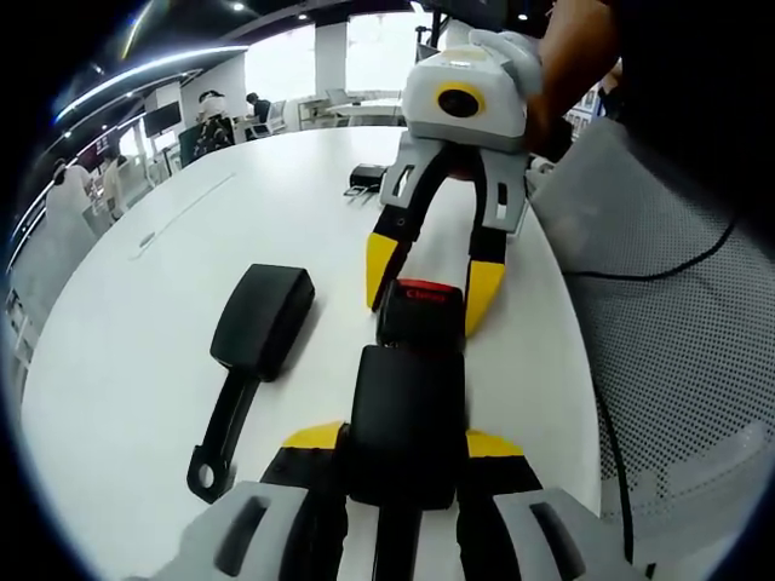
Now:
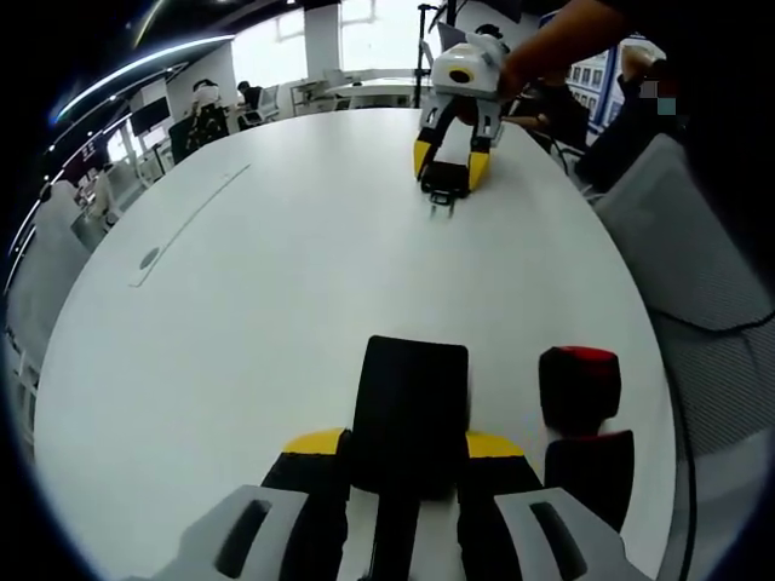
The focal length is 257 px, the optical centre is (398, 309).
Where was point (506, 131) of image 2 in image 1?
hidden
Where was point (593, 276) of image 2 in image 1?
hidden
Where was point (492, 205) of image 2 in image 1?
hidden
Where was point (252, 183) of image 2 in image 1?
[238, 184]
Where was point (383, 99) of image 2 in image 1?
[382, 120]
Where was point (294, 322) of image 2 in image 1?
[234, 268]
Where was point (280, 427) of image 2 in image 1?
[202, 330]
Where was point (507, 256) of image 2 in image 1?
hidden
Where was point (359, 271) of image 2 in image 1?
[286, 238]
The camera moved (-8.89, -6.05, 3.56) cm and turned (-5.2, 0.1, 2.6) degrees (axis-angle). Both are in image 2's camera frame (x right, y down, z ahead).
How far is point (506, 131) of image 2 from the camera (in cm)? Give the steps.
Match in image 1: hidden, so can't triangulate
Estimated depth ≈ 48.1 cm
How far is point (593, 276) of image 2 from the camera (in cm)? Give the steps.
Match in image 1: hidden, so can't triangulate
Estimated depth ≈ 19.8 cm
